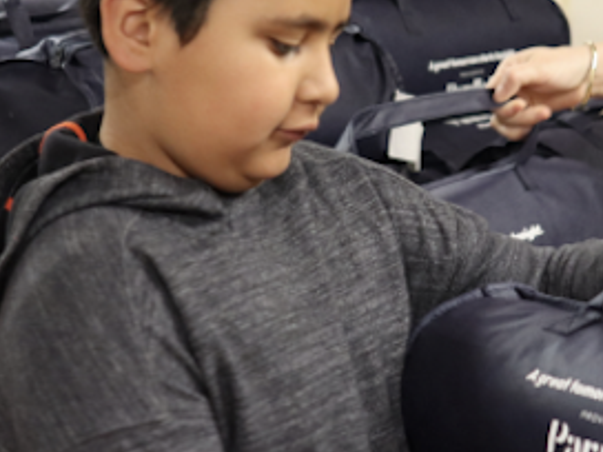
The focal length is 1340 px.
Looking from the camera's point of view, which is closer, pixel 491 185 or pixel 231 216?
pixel 231 216

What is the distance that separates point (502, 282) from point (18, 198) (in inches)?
16.7

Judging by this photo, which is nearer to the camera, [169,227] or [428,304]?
[169,227]

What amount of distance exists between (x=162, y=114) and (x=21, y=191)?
118mm

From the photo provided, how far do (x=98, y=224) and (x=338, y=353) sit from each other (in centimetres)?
21

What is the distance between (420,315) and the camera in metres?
1.13

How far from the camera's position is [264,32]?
0.91 m

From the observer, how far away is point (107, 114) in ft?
3.32

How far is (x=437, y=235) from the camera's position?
112 cm

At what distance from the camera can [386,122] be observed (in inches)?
62.4

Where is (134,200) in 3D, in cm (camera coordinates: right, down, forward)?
(-12, -2, 94)

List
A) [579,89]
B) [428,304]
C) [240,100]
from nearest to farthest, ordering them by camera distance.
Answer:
[240,100]
[428,304]
[579,89]

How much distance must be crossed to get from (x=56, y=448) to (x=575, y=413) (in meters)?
0.36

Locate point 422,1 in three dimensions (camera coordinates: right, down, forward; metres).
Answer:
(0.19, -0.36, 2.12)

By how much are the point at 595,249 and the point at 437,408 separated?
255mm

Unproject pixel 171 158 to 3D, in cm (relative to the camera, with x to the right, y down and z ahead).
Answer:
(-9, -5, 98)

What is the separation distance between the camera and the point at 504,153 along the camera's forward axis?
69.5 inches

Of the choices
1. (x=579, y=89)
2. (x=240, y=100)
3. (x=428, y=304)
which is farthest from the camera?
(x=579, y=89)

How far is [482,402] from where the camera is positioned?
101cm

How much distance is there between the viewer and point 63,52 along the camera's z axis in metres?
1.68

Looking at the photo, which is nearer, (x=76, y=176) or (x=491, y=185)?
(x=76, y=176)

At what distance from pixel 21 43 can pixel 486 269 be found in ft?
2.90

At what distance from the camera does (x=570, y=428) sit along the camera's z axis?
3.12 ft
